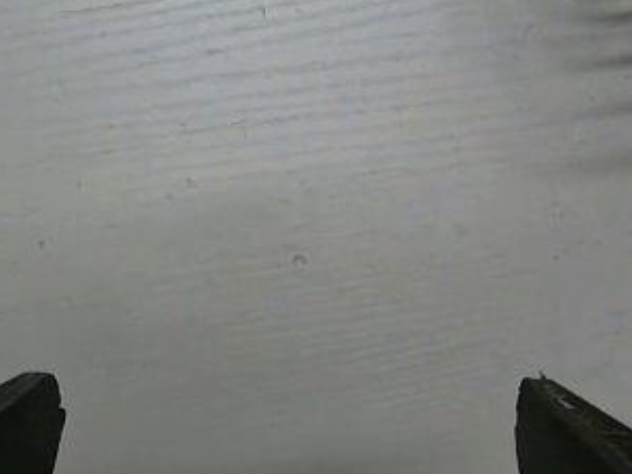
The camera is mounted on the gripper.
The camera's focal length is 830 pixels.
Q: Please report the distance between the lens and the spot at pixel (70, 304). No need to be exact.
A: 10 in
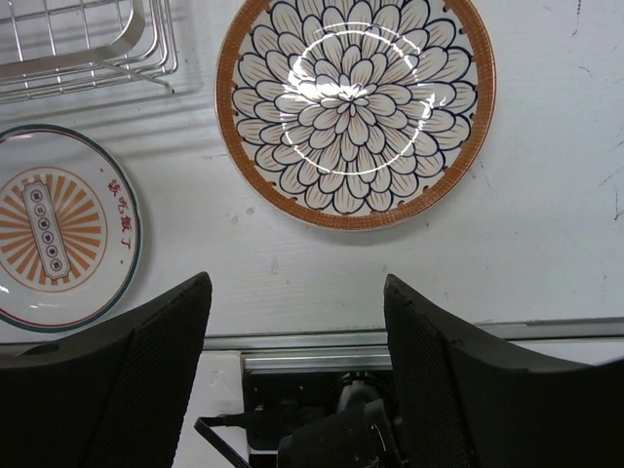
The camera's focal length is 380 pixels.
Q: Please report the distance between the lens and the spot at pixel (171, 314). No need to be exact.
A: 4 in
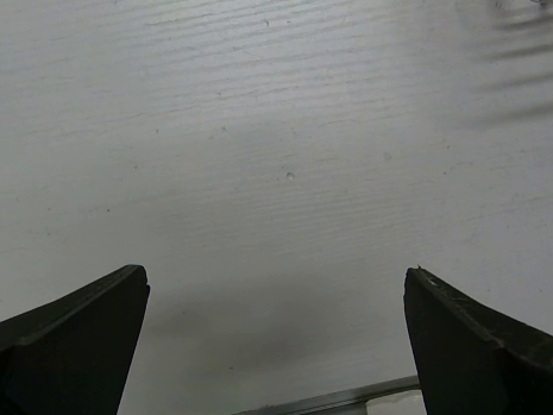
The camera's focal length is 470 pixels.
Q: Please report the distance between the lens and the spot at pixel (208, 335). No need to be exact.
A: 10 in
